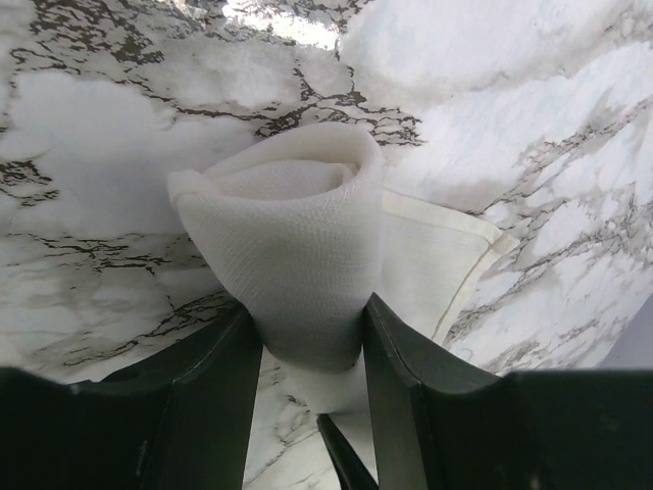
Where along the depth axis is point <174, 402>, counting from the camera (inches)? 2.4 inches
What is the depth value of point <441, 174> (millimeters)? 173 millimeters
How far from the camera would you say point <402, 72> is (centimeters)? 13.5 centimeters
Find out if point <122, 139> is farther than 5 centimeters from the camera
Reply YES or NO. YES
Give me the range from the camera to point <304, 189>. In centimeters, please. 12.3 centimeters
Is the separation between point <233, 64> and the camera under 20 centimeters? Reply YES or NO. YES
